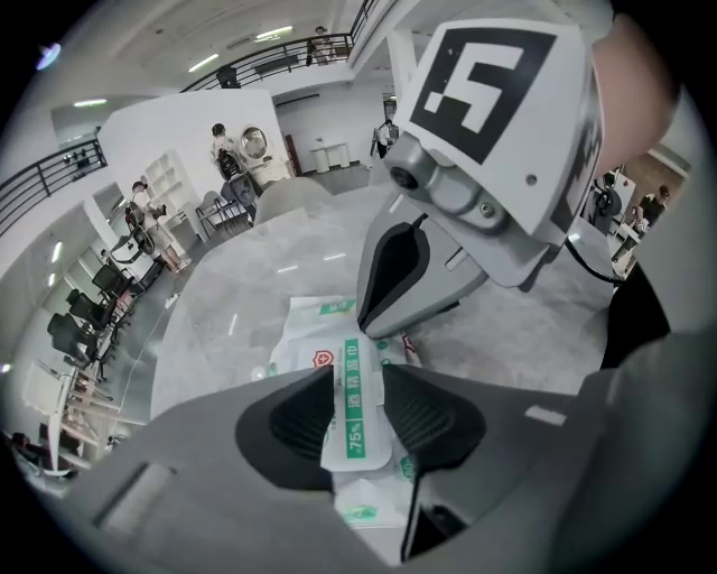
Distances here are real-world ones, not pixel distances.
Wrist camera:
Distance (the spot at pixel (325,174), the spot at pixel (276,307)) = 18.2 ft
the spot at pixel (336,145) vs the spot at pixel (300,295) nearer camera = the spot at pixel (300,295)
depth reading for the spot at pixel (290,188) = 2.0 ft
the spot at pixel (316,128) depth value = 13.1 ft
the spot at pixel (343,164) depth = 16.0 ft
estimated depth of the spot at pixel (276,307) = 0.7 ft
